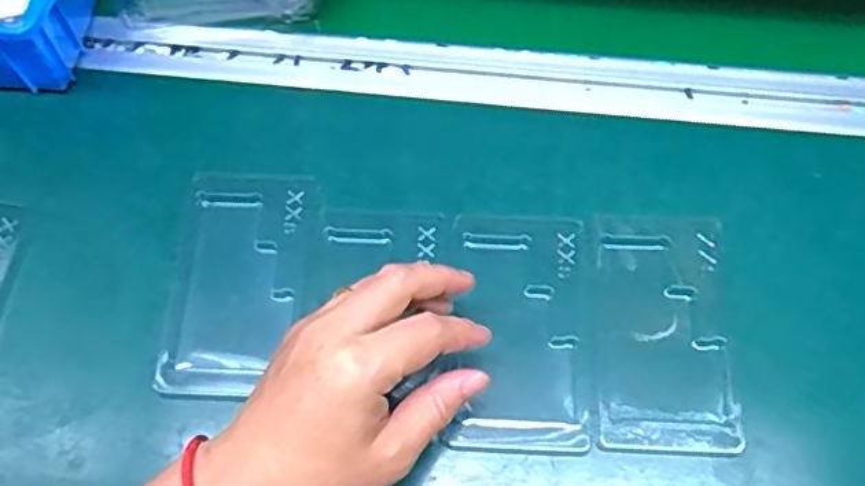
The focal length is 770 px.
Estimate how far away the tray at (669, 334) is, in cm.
41.1
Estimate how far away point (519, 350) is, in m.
0.41
